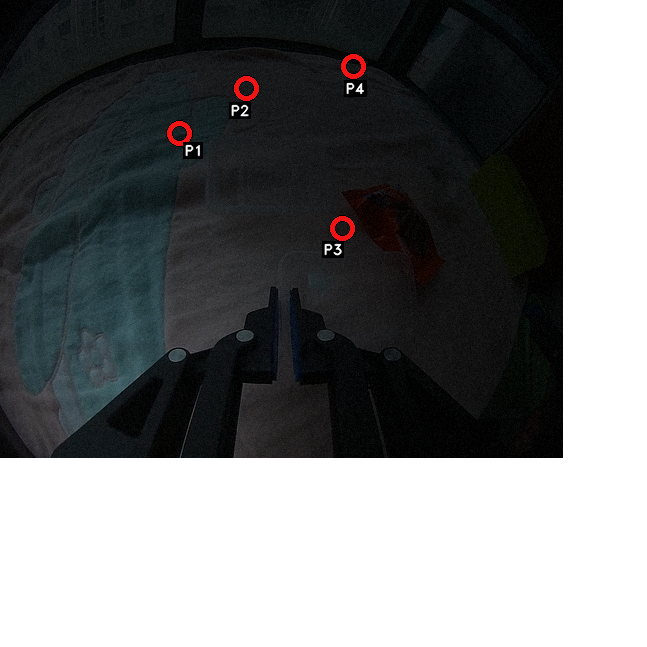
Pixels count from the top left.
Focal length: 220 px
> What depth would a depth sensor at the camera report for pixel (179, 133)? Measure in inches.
7.0 inches.
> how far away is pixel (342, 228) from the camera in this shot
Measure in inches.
6.6 inches.
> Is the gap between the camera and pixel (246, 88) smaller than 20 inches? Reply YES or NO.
YES.
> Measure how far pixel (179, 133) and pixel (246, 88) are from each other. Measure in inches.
4.9 inches.
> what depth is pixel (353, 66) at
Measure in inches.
15.6 inches.
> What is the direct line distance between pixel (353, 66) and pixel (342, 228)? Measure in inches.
19.8 inches.
